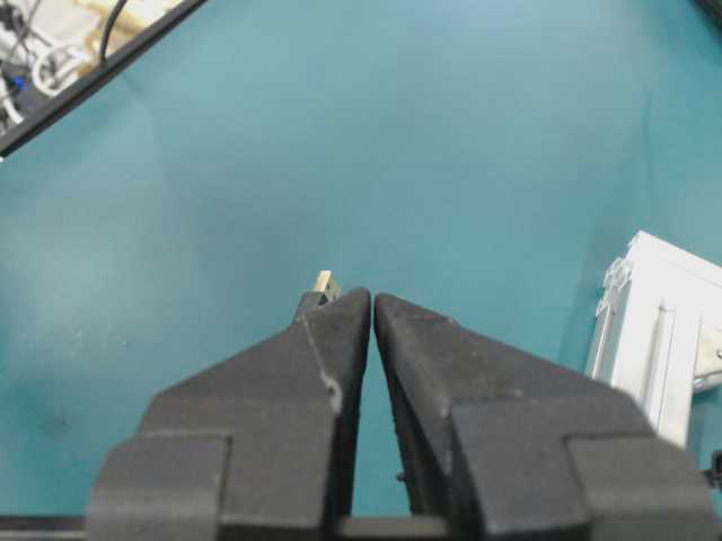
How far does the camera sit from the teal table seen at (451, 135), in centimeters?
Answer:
Along the camera's viewing axis, the teal table seen at (451, 135) is 36.3 cm out.
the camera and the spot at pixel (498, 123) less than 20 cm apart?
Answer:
no
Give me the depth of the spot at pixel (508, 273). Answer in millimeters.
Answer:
The z-distance from the camera to the spot at pixel (508, 273) is 312 mm.
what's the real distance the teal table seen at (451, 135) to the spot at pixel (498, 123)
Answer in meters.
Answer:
The teal table seen at (451, 135) and the spot at pixel (498, 123) are 0.032 m apart.
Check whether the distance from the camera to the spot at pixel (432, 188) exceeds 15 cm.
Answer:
yes
